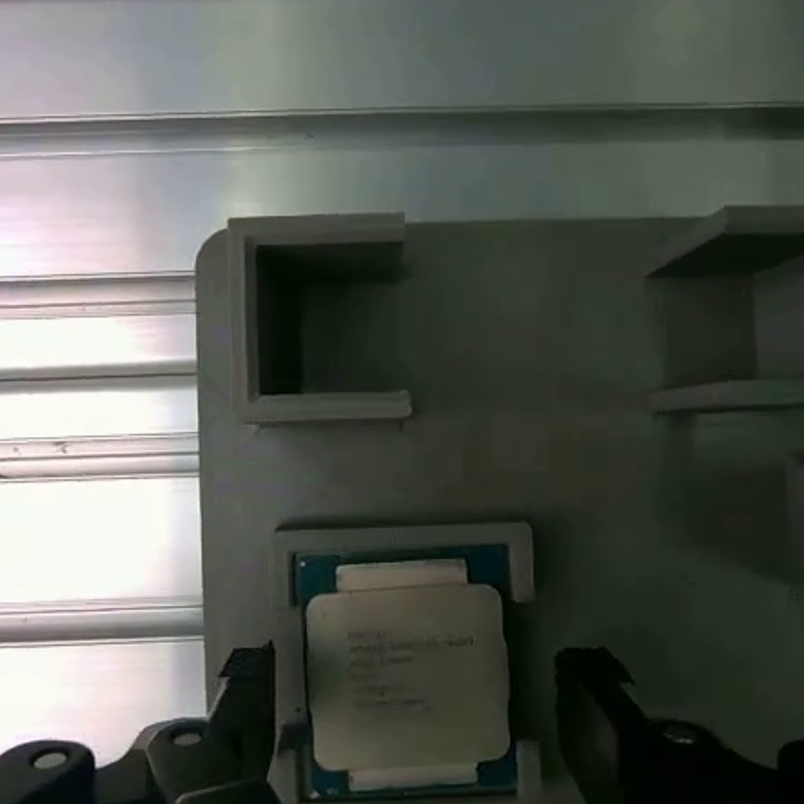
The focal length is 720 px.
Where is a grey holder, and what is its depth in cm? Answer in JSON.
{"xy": [772, 298], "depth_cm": 16.5}
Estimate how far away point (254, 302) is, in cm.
13.4
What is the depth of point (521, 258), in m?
0.17
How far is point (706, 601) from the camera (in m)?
0.17
